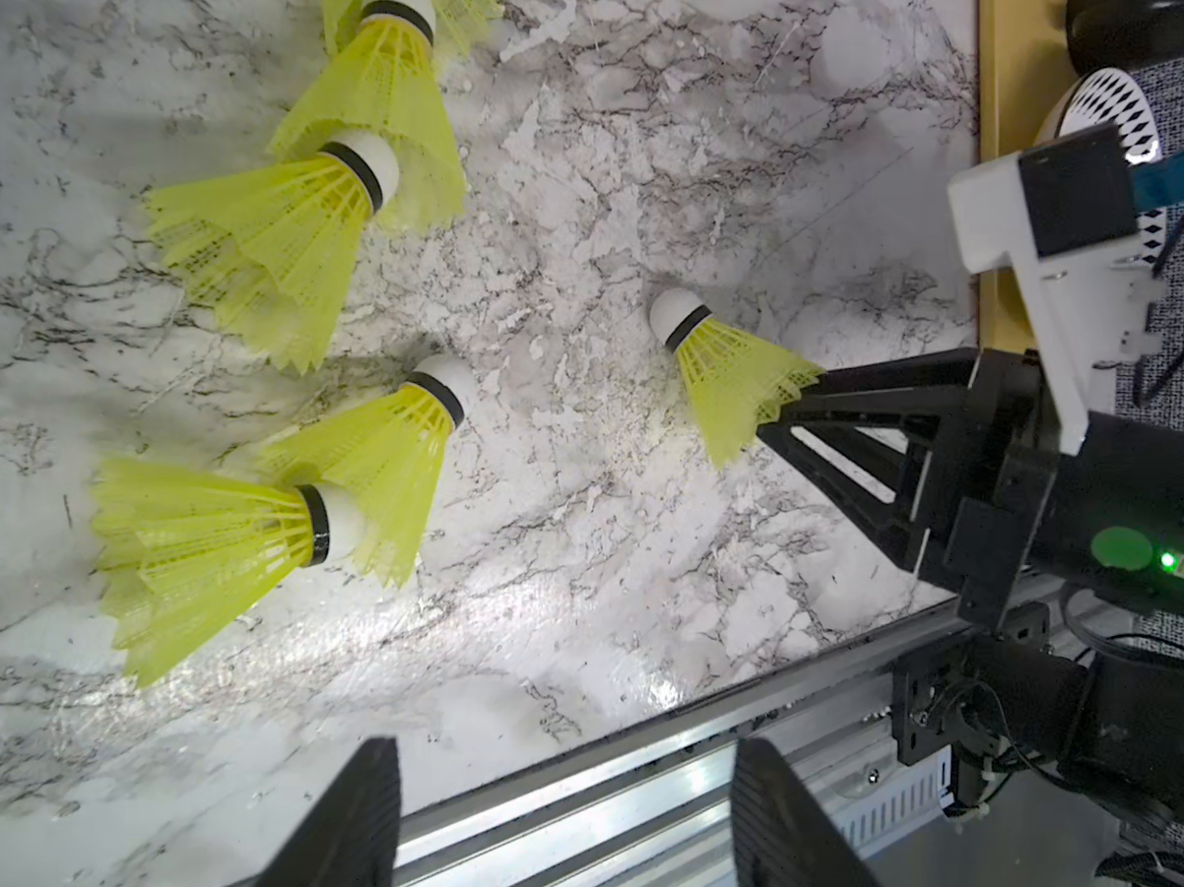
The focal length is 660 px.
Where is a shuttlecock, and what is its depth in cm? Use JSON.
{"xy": [742, 373], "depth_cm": 29.0}
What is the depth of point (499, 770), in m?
0.29
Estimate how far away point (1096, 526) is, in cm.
20.9
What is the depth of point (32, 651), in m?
0.21
